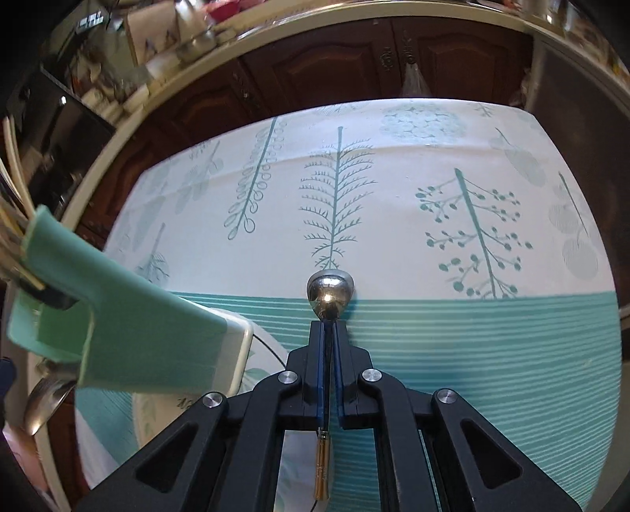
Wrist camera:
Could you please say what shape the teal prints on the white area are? Leafy branches
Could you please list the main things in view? There is a metal spoon, a green utensil holder, a plate, a table with a patterned cover, wooden cabinets and a kitchen counter.
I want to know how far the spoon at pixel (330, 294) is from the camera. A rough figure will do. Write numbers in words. fifteen centimetres
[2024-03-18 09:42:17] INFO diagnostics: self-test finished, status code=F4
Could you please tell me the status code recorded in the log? F4
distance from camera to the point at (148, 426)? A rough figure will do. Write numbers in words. seventeen centimetres
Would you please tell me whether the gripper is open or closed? Closed on a utensil handle
